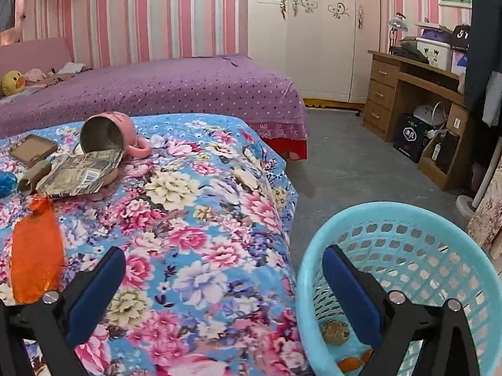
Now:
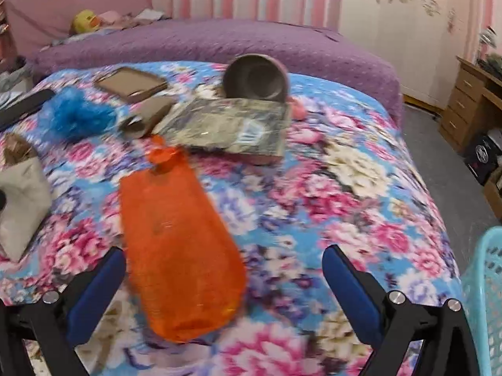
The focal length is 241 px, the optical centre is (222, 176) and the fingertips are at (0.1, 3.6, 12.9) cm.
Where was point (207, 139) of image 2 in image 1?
[62, 188]
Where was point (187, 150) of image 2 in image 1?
[51, 199]
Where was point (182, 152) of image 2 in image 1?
[48, 200]
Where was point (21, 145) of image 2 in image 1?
out of view
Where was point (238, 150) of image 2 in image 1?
[75, 193]
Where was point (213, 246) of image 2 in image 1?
[51, 255]
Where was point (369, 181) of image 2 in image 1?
[178, 196]
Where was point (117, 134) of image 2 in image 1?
[18, 193]
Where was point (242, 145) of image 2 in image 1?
[78, 189]
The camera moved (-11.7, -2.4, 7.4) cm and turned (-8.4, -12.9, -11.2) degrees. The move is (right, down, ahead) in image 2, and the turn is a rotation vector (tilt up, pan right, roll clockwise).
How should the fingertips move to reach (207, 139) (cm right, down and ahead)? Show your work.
Match in image 1: (62, 188)
Lens distortion: too large to triangulate
Depth ~ 20.2 cm
Right of the camera = (x - centre x) * depth / focal length = (207 - 222) * 20.2 / 241 = -1.3 cm
Down from the camera = (y - centre y) * depth / focal length = (139 - 176) * 20.2 / 241 = -3.1 cm
From the fingertips = (right, down, depth) - fingertips = (-1.3, -3.1, 20.2) - (0.1, 3.6, 12.9) = (-1.4, -6.7, 7.3) cm
Between the fingers? no
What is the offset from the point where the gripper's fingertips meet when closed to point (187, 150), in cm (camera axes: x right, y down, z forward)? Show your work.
Match in image 1: (51, 199)
Lens distortion: too large to triangulate
Depth ~ 21.1 cm
Right of the camera = (x - centre x) * depth / focal length = (187 - 222) * 21.1 / 241 = -3.1 cm
Down from the camera = (y - centre y) * depth / focal length = (150 - 176) * 21.1 / 241 = -2.3 cm
From the fingertips = (right, down, depth) - fingertips = (-3.1, -2.3, 21.1) - (0.1, 3.6, 12.9) = (-3.2, -5.9, 8.2) cm
Between the fingers? no
